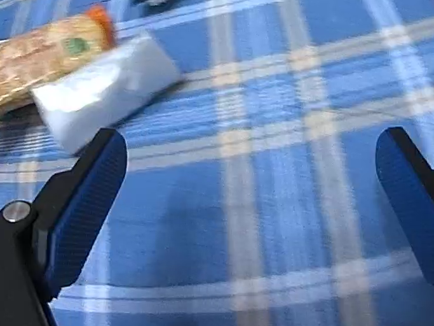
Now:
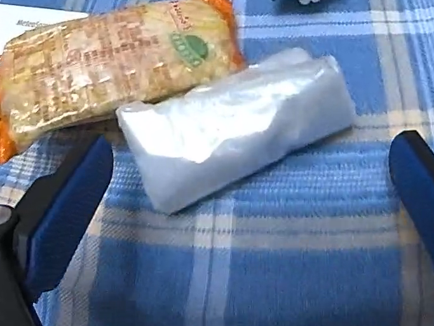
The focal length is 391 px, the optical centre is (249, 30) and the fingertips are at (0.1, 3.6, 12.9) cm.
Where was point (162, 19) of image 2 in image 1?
[58, 31]
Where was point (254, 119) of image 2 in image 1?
[105, 78]
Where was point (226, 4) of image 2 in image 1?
[104, 16]
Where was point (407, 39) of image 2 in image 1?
[232, 15]
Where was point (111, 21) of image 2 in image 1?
[27, 37]
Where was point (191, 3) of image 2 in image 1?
[77, 18]
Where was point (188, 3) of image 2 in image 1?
[76, 18]
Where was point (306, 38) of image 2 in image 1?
[158, 29]
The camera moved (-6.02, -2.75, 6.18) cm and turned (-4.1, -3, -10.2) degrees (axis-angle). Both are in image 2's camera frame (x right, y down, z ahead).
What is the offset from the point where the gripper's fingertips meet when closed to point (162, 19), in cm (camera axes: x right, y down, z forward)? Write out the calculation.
In image 1: (58, 31)
Lens distortion: too large to triangulate
Depth ≈ 14.0 cm
Right of the camera = (x - centre x) * depth / focal length = (162 - 249) * 14.0 / 391 = -3.1 cm
Down from the camera = (y - centre y) * depth / focal length = (19 - 30) * 14.0 / 391 = -0.4 cm
From the fingertips = (right, down, depth) - fingertips = (-3.1, -0.4, 14.0) - (0.1, 3.6, 12.9) = (-3.2, -4.0, 1.1) cm
Between the fingers? no
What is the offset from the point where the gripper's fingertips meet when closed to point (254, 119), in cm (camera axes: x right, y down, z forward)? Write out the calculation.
In image 1: (105, 78)
Lens distortion: too large to triangulate
Depth ≈ 10.9 cm
Right of the camera = (x - centre x) * depth / focal length = (254 - 249) * 10.9 / 391 = 0.1 cm
Down from the camera = (y - centre y) * depth / focal length = (119 - 30) * 10.9 / 391 = 2.5 cm
From the fingertips = (right, down, depth) - fingertips = (0.1, 2.5, 10.9) - (0.1, 3.6, 12.9) = (0.0, -1.1, -2.0) cm
Between the fingers? maybe
